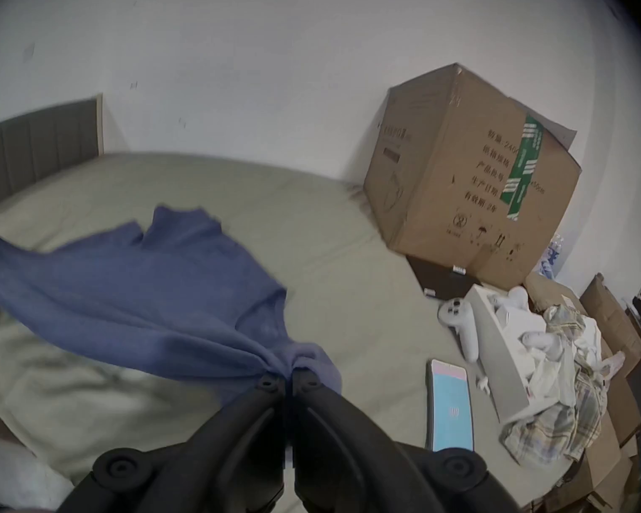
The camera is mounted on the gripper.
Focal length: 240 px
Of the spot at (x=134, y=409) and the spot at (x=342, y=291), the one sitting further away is the spot at (x=342, y=291).
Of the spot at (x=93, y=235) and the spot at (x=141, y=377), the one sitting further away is the spot at (x=93, y=235).
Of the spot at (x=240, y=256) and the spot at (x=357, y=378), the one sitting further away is the spot at (x=240, y=256).
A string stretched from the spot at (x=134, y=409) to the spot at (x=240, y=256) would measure 29 centimetres.
